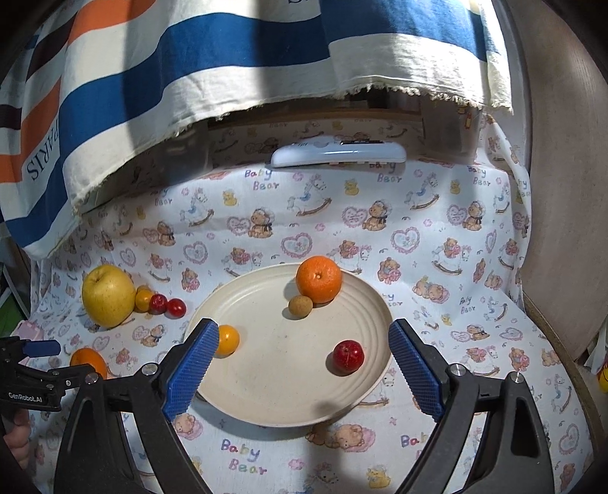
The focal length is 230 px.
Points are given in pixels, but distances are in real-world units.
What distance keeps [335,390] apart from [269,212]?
18.8 centimetres

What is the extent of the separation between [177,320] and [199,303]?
38 millimetres

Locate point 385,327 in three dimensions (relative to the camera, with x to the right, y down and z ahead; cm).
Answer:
(7.5, 6.5, 19.7)

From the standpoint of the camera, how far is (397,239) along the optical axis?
0.26 metres

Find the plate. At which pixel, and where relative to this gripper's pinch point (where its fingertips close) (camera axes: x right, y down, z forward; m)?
[265, 380], offset (-0.033, 0.067, 0.045)

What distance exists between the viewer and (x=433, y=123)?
0.22m

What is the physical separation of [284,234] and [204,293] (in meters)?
0.13

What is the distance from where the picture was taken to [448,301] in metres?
0.25

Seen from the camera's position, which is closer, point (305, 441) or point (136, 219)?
point (305, 441)

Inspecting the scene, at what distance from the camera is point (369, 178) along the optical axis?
0.749 feet

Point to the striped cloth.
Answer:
[114, 94]

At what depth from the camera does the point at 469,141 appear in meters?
0.21

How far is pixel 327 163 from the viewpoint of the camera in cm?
22.5

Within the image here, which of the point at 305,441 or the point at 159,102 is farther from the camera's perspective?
the point at 159,102

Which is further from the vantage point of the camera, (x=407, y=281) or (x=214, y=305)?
(x=407, y=281)

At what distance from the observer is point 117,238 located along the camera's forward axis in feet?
0.88

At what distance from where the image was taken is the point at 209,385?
0.514ft

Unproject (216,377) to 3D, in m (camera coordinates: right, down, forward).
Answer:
(-0.076, 0.105, 0.172)

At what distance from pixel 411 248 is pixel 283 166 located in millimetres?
177
